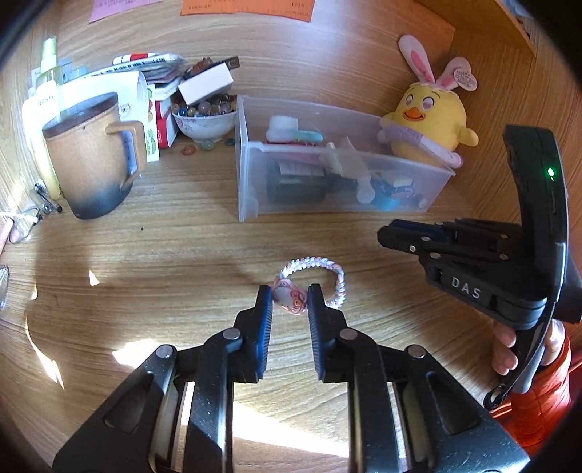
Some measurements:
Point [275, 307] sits 15 cm from the camera.
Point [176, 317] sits 13 cm from the camera.
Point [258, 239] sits 19 cm from the camera.
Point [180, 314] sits 14 cm from the camera.
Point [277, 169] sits 17 cm from the camera.
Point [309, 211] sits 23 cm from the camera.
